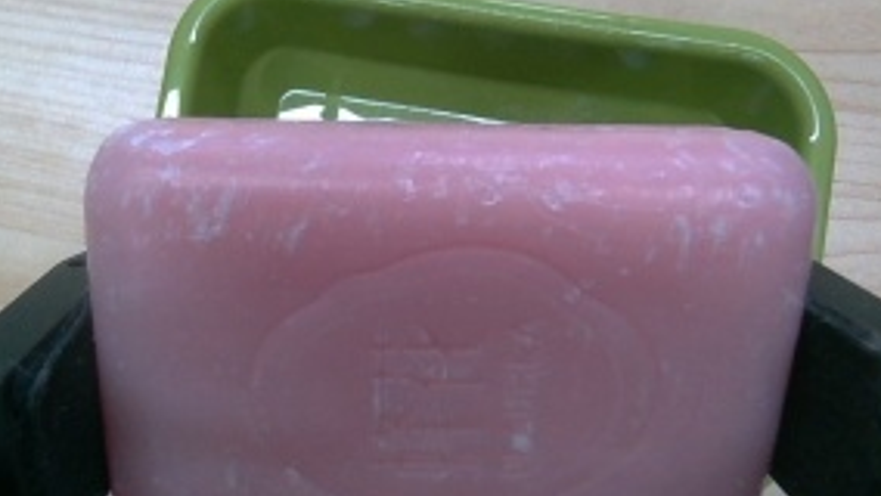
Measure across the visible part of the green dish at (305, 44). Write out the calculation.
True size: about 12.1 cm
Edge pixels: (185, 17), (832, 154)
Size in the image = sqrt((832 - 185)^2 + (154 - 17)^2) = 661 px
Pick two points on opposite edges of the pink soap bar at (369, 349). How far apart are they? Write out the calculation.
True size: about 7.4 cm
Edge pixels: (98, 345), (789, 356)
Size in the image = sqrt((789 - 98)^2 + (356 - 345)^2) = 691 px
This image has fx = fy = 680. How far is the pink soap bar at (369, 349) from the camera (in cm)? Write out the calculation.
Depth = focal length * true size / size in the image = 680 * 7.4 / 691 = 7.3 cm
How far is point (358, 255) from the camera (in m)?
0.065
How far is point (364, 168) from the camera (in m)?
0.064
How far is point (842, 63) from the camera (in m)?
0.158
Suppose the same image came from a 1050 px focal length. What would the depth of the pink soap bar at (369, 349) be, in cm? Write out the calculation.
Depth = focal length * true size / size in the image = 1050 * 7.4 / 691 = 11.2 cm
